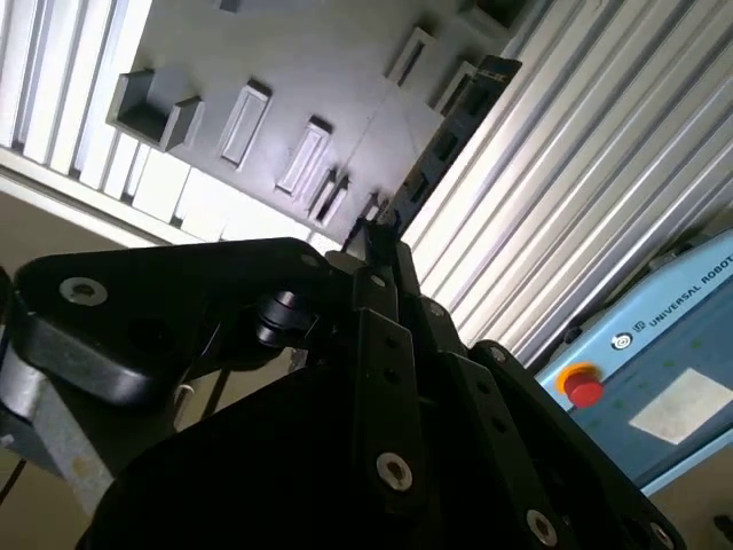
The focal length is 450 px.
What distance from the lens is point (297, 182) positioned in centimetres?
32.8

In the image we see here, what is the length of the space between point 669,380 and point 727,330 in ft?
0.205

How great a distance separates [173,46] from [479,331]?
1.072 ft

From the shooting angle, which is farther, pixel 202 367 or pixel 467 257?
pixel 467 257

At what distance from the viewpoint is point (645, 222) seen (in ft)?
1.190

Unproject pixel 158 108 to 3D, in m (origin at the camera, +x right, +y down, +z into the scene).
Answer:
(-0.142, -0.114, 0.310)

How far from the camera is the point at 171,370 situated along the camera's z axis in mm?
67

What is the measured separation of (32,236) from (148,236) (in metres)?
0.093

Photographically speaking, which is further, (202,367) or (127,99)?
(127,99)

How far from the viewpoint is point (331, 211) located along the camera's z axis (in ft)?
1.079

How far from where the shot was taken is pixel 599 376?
1.254 feet

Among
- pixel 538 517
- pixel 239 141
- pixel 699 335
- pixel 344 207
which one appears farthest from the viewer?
pixel 699 335

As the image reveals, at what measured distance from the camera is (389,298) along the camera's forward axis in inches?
4.54

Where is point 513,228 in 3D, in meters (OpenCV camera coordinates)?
(0.120, -0.037, 0.364)

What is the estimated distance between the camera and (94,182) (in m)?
0.340

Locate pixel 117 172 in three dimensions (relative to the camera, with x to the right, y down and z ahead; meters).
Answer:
(-0.186, -0.076, 0.337)

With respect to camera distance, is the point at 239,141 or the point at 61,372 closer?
the point at 61,372

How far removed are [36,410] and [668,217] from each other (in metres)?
0.419

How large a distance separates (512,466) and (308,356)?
0.054 m

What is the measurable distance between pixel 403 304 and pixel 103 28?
0.975ft

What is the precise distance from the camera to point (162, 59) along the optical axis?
296 millimetres

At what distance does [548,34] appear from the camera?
29.8 centimetres

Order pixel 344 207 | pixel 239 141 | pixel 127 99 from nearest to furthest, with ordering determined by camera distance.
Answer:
pixel 127 99 → pixel 239 141 → pixel 344 207
